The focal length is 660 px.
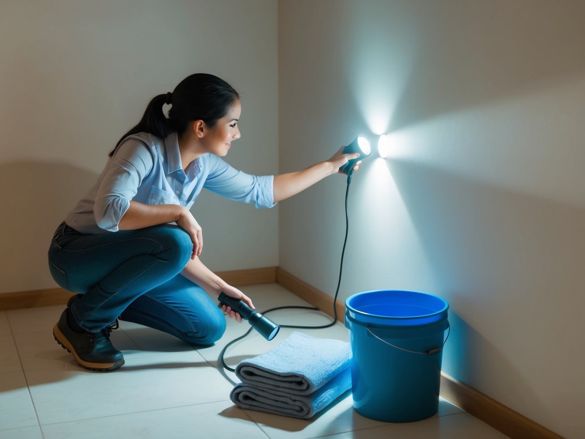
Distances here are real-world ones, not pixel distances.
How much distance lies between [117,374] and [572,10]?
153cm

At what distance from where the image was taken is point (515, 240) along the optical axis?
59.8 inches

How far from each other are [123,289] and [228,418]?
53 cm

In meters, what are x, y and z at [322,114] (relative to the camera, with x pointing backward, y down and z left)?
(-2.53, -0.40, -0.12)

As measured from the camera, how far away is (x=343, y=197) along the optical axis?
2405 millimetres

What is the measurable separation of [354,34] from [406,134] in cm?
51

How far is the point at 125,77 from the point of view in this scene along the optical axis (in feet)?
8.87

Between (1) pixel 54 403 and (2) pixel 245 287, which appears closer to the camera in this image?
(1) pixel 54 403

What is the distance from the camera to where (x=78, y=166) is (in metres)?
2.69

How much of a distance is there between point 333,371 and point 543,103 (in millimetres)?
840

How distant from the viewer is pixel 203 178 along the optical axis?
215 cm

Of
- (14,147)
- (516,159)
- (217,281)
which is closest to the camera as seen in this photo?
(516,159)

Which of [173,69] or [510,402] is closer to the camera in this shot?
[510,402]

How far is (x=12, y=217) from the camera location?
2.62 metres

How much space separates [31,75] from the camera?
2571 millimetres

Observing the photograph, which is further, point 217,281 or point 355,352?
point 217,281

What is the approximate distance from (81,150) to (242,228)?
30.9 inches

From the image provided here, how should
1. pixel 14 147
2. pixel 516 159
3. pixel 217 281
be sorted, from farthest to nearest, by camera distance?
pixel 14 147 → pixel 217 281 → pixel 516 159

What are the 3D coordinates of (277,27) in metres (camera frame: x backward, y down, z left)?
(-2.94, -0.85, 0.07)

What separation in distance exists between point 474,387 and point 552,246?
0.48 metres

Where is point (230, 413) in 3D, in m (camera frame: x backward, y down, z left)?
(-1.69, 0.50, 0.16)

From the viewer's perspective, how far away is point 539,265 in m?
1.46

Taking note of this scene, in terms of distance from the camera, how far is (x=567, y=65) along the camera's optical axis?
135 cm
